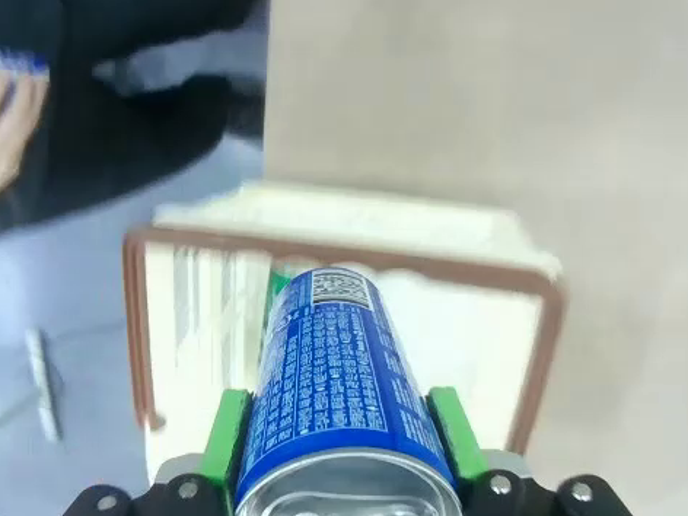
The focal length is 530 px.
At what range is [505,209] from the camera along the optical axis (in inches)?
17.59

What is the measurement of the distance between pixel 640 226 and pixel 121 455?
1.895 metres

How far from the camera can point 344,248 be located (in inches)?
10.65

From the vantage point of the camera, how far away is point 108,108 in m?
0.657

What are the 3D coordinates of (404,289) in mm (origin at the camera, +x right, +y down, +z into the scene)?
(55, 28, 481)

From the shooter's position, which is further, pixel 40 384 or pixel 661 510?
pixel 40 384

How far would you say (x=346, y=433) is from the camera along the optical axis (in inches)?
3.96

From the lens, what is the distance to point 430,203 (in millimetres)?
458

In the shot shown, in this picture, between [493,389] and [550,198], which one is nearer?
[493,389]

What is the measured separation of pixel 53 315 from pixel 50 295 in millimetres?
76

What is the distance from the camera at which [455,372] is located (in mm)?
492

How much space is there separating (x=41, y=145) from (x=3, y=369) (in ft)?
5.563

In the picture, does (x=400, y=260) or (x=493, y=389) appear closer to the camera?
(x=400, y=260)

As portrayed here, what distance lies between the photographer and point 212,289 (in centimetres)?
41.9

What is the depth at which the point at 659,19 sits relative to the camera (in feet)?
1.230

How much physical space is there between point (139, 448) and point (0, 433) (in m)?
0.794

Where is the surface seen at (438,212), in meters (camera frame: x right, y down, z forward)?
(0.078, -0.038, 0.435)

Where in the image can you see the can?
[328, 370]
